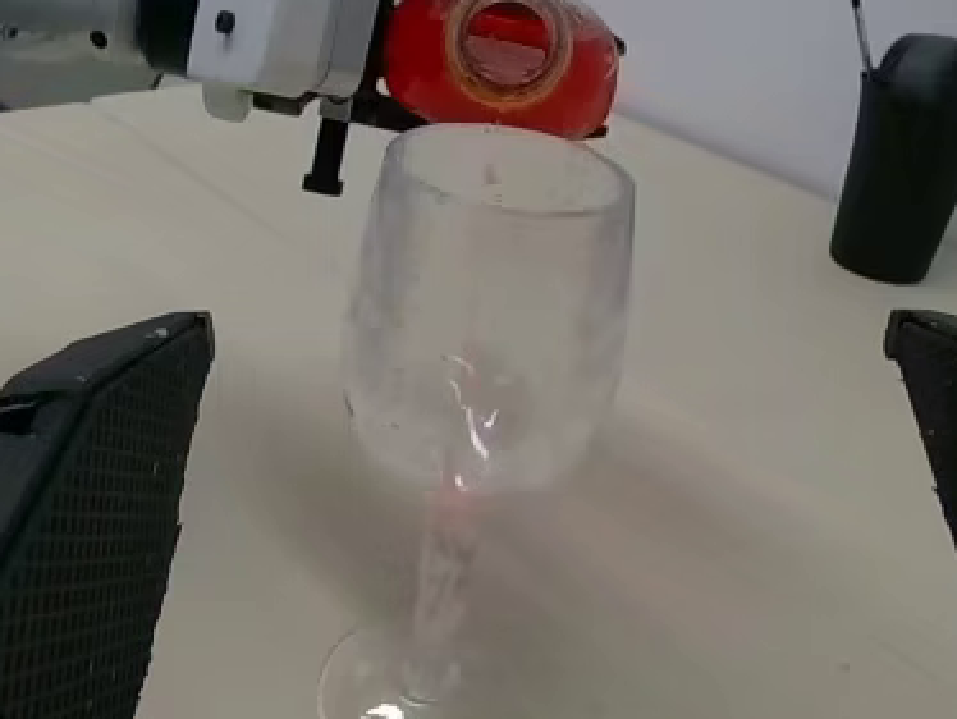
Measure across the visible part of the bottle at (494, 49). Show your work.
Real span ≈ 6.3 cm
Opposite edges: (388, 37), (616, 64)
Span in the image = √((616 - 388)² + (64 - 37)²) = 230 px
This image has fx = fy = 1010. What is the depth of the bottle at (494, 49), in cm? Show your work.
Depth = focal length × real span / span in the image = 1010 × 6.3 / 230 = 27.7 cm
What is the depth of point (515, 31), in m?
0.259
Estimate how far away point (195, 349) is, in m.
0.098
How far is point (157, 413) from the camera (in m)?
0.088
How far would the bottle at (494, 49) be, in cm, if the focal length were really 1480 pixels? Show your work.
Depth = focal length × real span / span in the image = 1480 × 6.3 / 230 = 40.5 cm
